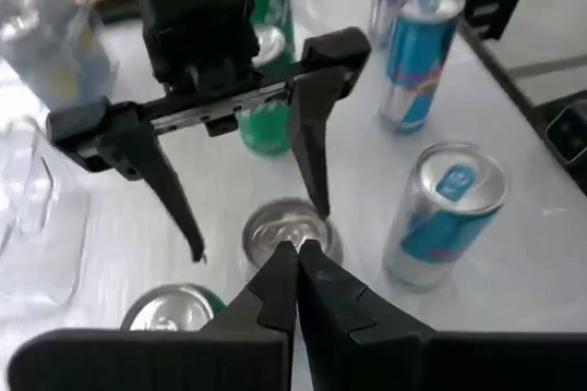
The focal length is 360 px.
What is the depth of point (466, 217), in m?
0.191
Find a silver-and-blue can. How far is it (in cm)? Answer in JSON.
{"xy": [428, 17], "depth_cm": 28.4}
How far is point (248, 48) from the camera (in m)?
0.195
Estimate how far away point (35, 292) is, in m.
0.345
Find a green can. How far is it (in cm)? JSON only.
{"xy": [265, 120], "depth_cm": 34.9}
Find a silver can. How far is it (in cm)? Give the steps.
Position in the image: (454, 196)
Opposite edges: (405, 190), (474, 238)
Size in the image = sqrt((474 - 405)**2 + (238 - 190)**2) = 84 px
True size ~ 4.9 cm
Depth = focal length * true size / size in the image = 360 * 4.9 / 84 = 21.0 cm
